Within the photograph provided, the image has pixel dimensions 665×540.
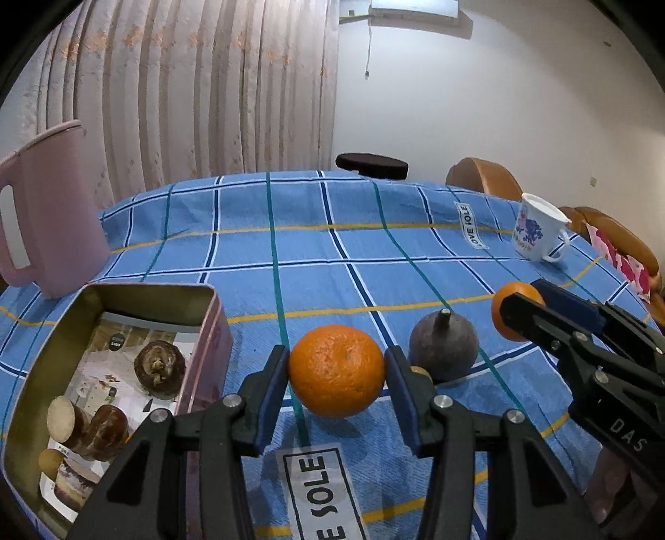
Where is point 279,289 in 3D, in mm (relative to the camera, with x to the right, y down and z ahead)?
(-52, 3, 233)

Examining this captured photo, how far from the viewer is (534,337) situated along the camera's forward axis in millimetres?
91

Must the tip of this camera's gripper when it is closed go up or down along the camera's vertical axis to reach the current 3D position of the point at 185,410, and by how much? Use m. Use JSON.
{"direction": "down", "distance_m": 0.024}

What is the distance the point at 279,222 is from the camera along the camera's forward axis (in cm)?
33.1

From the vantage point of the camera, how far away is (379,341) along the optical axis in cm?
19.2

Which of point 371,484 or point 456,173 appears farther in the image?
point 456,173

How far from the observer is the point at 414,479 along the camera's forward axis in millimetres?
109

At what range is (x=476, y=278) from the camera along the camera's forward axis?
0.278 metres

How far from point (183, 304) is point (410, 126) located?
8.389 ft

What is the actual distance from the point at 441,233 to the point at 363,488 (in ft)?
1.147

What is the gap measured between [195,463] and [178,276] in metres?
0.202

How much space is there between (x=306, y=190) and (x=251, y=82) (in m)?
1.274

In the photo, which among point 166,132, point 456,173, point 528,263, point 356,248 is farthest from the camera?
point 456,173

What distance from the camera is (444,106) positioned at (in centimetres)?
179.0

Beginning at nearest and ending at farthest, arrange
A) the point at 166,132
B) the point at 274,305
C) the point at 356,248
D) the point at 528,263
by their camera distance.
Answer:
the point at 274,305 → the point at 356,248 → the point at 528,263 → the point at 166,132

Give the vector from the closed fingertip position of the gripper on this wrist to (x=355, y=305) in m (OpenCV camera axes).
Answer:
(0.018, -0.018, 0.093)

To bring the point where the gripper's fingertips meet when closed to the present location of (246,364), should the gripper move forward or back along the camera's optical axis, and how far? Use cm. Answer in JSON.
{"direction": "forward", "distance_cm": 3.7}

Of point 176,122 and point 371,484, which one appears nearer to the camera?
point 371,484

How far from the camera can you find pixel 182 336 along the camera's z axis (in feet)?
0.578

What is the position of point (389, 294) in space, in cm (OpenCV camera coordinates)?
(5.2, 0.8, 24.1)

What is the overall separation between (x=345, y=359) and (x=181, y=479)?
0.081 meters

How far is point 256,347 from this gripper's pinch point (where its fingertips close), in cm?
7.7

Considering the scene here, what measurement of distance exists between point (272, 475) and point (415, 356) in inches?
4.63

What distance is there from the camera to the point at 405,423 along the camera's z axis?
0.256ft

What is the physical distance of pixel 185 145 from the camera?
89.1cm

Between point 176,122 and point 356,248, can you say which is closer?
point 356,248

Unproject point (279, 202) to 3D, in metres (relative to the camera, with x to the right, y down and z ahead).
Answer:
(-0.077, -0.116, 0.334)
